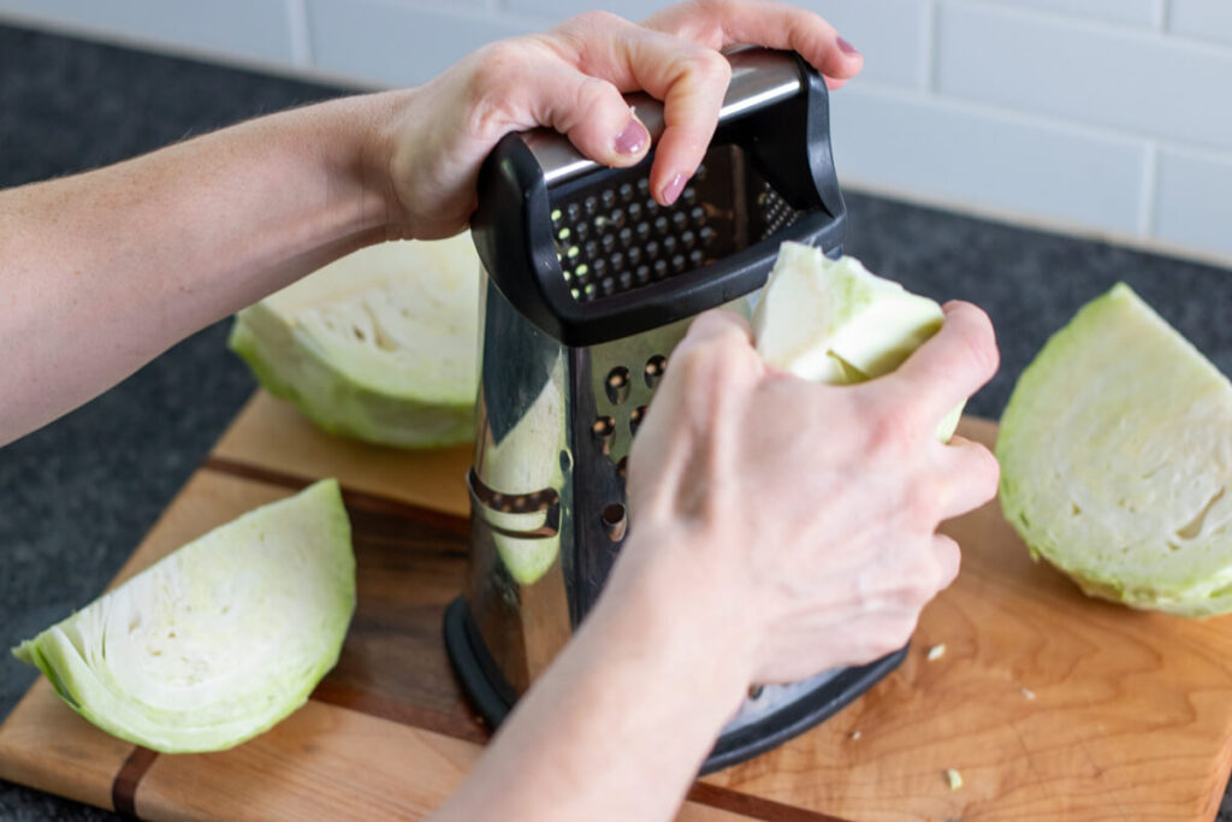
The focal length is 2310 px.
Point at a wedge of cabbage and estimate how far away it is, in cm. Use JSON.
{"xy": [213, 630], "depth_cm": 78.6}
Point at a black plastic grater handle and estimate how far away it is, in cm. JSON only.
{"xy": [681, 294], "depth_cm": 70.0}
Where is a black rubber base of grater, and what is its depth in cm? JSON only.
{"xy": [722, 752], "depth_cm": 76.6}
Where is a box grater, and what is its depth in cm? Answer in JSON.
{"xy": [612, 360], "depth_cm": 70.9}
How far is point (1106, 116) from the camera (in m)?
1.014
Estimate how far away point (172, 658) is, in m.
0.777
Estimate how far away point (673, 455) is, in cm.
62.4
